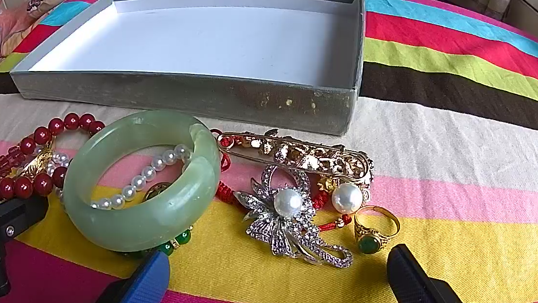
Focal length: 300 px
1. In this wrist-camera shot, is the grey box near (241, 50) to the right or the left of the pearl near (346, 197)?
left
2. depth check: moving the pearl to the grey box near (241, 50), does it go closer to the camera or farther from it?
farther
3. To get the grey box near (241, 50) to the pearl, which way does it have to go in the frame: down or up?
down
